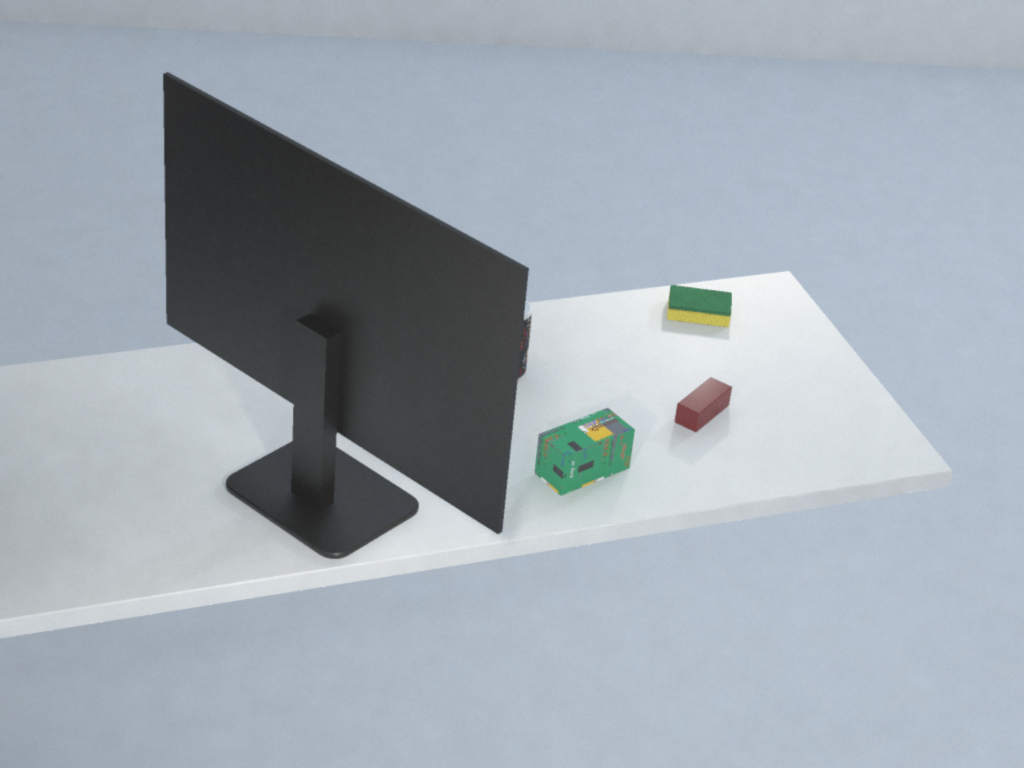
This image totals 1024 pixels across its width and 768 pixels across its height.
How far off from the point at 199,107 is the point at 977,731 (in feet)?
5.829

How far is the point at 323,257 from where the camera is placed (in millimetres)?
2609

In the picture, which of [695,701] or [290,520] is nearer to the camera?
[290,520]

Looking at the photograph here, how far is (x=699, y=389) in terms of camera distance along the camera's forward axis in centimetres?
303.5

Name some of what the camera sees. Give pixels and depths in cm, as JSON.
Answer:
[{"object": "box", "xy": [584, 451], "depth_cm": 284.3}, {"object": "sponge", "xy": [699, 306], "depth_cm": 322.9}]

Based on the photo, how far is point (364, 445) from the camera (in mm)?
2701

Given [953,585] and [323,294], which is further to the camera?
[953,585]

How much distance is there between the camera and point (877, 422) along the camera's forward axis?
10.051 feet

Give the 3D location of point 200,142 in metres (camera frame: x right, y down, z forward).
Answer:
(-0.392, -0.304, 2.689)

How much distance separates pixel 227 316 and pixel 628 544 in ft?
4.429

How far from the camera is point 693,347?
10.449 ft

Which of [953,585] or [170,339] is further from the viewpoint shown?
[170,339]

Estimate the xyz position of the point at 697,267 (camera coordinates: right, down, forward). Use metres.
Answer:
(0.415, -0.260, 4.777)

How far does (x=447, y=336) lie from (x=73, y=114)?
2.853 m

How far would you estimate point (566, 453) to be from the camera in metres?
2.828

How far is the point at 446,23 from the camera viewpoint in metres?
5.577

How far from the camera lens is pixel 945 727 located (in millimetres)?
3615

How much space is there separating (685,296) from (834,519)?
0.967 metres
